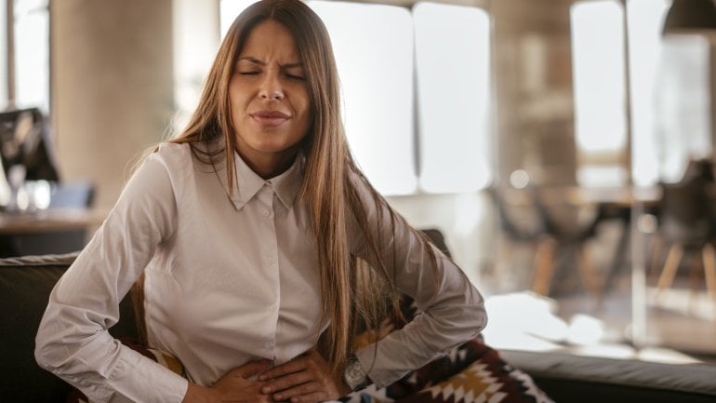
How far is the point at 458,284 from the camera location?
1.57m

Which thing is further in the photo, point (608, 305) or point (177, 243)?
point (608, 305)

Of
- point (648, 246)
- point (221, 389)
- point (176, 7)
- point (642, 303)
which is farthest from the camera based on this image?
point (648, 246)

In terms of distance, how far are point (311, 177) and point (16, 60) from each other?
24.4ft

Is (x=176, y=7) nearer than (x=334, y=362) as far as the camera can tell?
No

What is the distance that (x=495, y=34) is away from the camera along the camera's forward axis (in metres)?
7.46

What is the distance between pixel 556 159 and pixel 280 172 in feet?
20.6

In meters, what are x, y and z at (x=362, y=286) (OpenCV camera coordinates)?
(0.01, 0.16, 1.58)

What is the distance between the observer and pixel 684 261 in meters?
7.85

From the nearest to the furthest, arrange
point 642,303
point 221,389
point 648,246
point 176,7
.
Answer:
point 221,389 → point 642,303 → point 176,7 → point 648,246

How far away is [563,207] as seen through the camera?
7.25 m

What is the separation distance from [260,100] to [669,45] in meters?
7.93

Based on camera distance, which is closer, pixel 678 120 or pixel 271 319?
pixel 271 319

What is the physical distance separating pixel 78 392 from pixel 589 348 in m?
3.90

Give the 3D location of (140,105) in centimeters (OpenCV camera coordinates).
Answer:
(-175, -77, 670)

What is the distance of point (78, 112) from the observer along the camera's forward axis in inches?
269

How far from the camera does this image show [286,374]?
1397mm

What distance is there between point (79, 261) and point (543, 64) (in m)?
6.70

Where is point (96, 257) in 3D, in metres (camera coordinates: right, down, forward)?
(-0.38, 0.08, 1.21)

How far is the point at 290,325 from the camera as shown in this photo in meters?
1.42

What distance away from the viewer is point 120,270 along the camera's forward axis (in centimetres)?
123

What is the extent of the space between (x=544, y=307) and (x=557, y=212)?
1.22 meters

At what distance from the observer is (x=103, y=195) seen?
22.0ft
